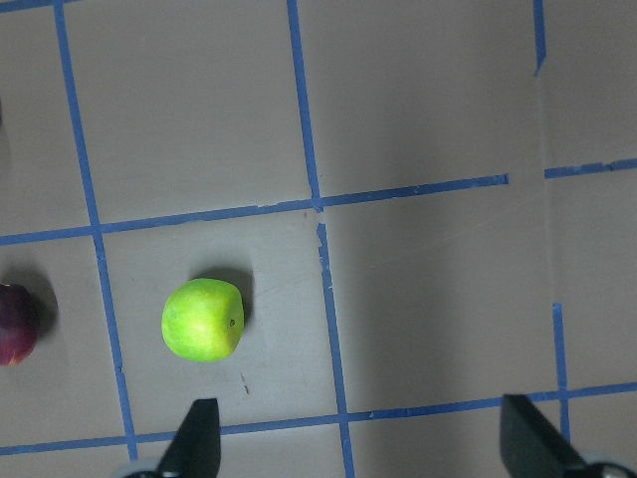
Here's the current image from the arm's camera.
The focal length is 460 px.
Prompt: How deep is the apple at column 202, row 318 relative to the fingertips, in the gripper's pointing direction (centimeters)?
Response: approx. 26 cm

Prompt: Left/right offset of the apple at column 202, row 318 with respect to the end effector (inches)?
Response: left: 5 in

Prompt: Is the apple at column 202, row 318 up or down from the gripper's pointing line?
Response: down

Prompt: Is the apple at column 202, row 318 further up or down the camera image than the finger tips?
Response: up

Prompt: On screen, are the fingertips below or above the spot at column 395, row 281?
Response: below

